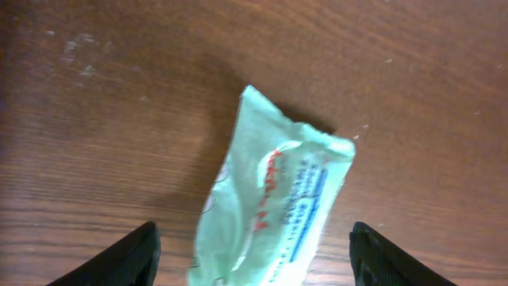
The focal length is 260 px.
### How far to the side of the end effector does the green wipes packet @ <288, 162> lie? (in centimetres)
It's 1.7 centimetres right.

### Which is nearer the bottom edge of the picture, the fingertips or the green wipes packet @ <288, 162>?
The fingertips are nearer the bottom of the picture than the green wipes packet @ <288, 162>.

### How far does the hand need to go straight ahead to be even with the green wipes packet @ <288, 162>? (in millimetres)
35 millimetres.

